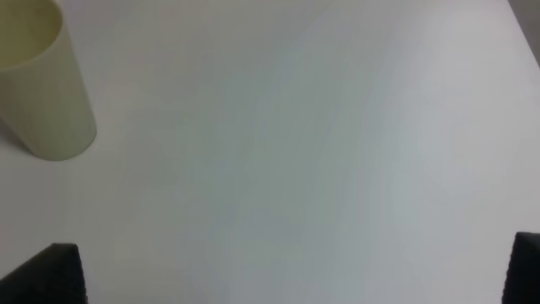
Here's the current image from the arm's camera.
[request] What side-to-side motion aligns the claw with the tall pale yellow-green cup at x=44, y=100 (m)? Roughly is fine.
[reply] 0.15 m left
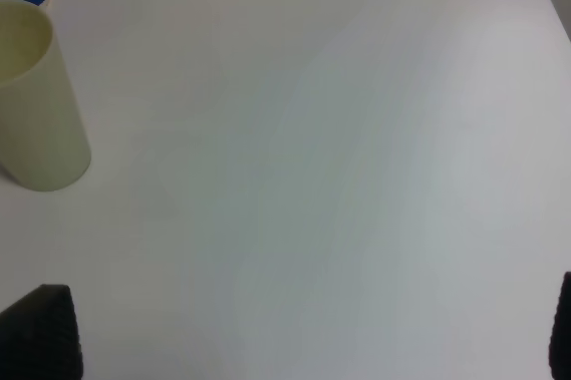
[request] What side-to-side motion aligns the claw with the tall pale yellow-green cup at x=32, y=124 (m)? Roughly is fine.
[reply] 0.15 m left
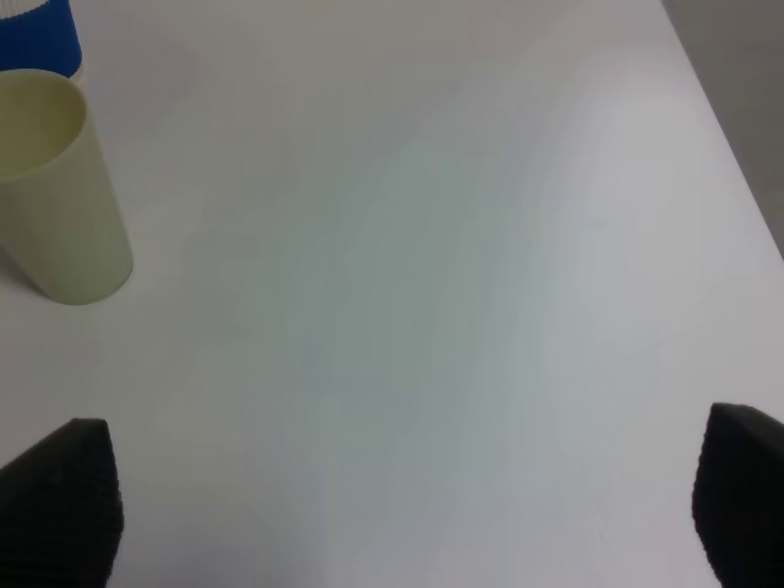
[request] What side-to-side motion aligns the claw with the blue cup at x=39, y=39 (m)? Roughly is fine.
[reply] 0.21 m left
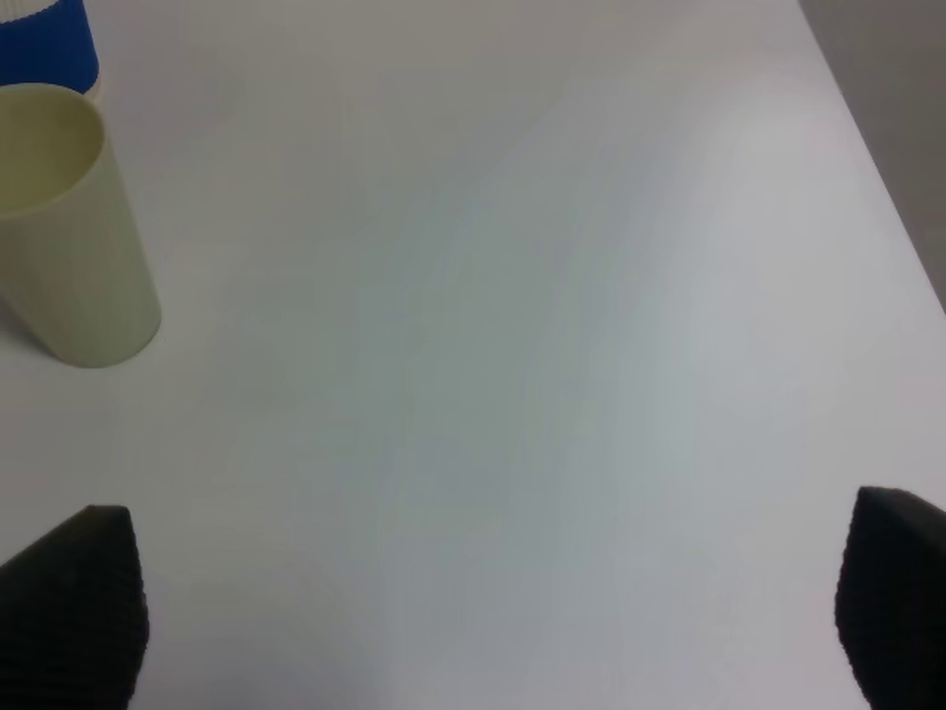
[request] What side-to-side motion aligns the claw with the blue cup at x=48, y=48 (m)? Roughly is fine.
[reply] 0.21 m left
